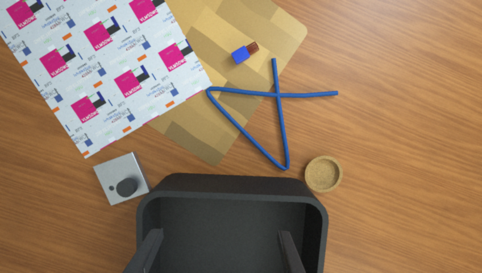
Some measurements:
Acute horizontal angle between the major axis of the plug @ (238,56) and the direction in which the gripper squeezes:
31 degrees
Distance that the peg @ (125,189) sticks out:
0.012 meters
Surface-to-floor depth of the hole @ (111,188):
0.006 meters
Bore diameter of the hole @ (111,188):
0.008 meters
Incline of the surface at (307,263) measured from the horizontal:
90 degrees
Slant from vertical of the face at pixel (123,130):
90 degrees
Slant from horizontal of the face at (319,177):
0 degrees
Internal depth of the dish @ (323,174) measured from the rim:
0.007 meters
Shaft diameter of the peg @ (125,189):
0.024 meters
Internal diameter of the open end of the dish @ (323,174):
0.046 meters
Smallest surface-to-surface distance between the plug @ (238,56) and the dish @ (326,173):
0.166 meters
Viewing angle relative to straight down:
8 degrees
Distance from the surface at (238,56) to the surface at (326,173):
0.207 meters
